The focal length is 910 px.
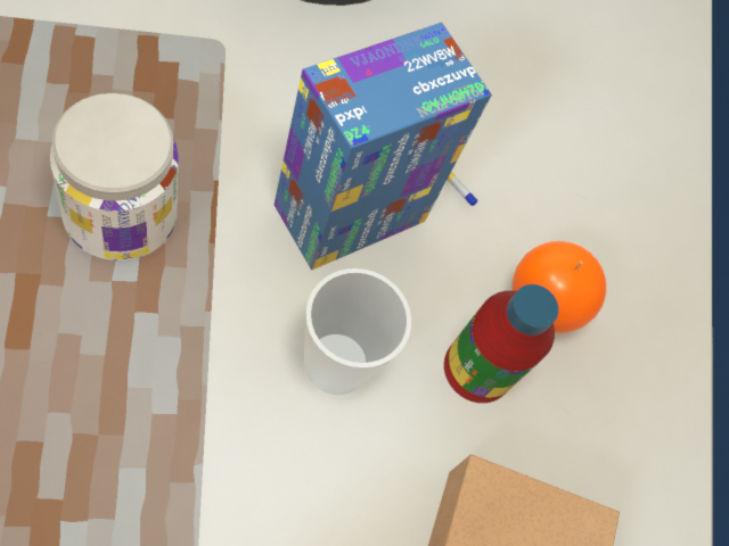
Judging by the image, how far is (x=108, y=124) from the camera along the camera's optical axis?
0.591 m

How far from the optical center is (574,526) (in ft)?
1.922

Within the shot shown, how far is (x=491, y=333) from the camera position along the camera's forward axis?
1.938 ft

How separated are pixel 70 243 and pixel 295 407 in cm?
20.2

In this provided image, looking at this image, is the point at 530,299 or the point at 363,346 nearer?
the point at 530,299

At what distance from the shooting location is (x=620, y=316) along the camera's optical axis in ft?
2.368

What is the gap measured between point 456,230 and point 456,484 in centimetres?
21.4

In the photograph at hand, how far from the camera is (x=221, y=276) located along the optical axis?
67.1 cm

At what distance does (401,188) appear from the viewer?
634mm

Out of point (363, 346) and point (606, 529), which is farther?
point (363, 346)

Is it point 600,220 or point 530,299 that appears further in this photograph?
point 600,220

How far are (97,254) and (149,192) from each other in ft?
0.272

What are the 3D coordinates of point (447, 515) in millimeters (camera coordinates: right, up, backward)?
(54, -158, -592)

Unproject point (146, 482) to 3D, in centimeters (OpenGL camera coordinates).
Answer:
(-14.3, -13.8, -59.7)

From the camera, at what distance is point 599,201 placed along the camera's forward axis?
0.766m

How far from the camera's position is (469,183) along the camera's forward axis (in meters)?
0.748

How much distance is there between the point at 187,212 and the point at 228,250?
0.144 ft

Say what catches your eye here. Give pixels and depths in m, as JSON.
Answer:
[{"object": "box", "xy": [375, 141], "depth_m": 0.545}, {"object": "bottle", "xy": [501, 342], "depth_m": 0.587}, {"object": "cup", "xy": [353, 329], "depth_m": 0.654}, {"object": "jar", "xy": [115, 175], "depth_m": 0.576}]
